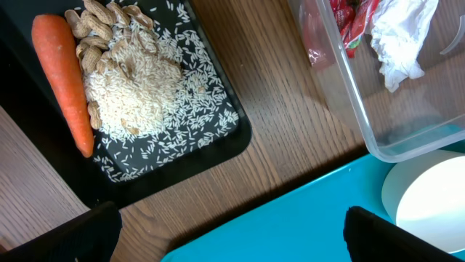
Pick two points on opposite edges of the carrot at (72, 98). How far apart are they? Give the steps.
Actual size ≈ 13.3 cm
Edges: (44, 14), (91, 155)
Size in pixels = √((91 − 44)² + (155 − 14)²) = 149 px
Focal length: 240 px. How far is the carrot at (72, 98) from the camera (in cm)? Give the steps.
Depth = focal length × actual size ÷ size in pixels = 240 × 13.3 ÷ 149 = 21.4 cm
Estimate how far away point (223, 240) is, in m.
0.306
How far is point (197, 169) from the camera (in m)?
0.248
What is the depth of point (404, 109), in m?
0.260
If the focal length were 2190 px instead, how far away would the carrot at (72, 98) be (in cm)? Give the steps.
Depth = focal length × actual size ÷ size in pixels = 2190 × 13.3 ÷ 149 = 195.5 cm
